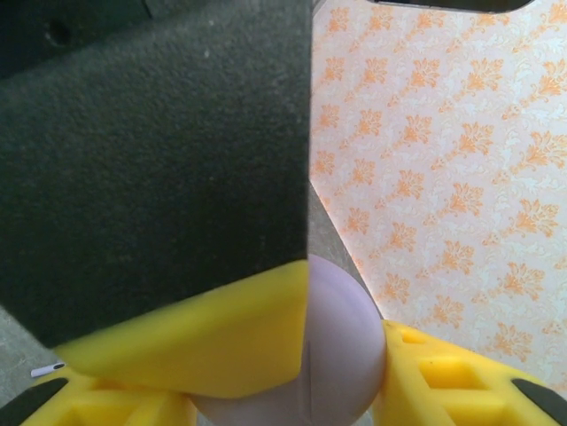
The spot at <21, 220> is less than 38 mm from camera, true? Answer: Nope.
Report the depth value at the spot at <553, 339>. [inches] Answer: The depth is 18.9 in.
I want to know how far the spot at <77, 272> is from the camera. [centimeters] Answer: I'd estimate 5.2 cm.
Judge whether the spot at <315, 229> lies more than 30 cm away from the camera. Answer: Yep.
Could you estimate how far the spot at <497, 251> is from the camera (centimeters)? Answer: That's 52.1 cm.
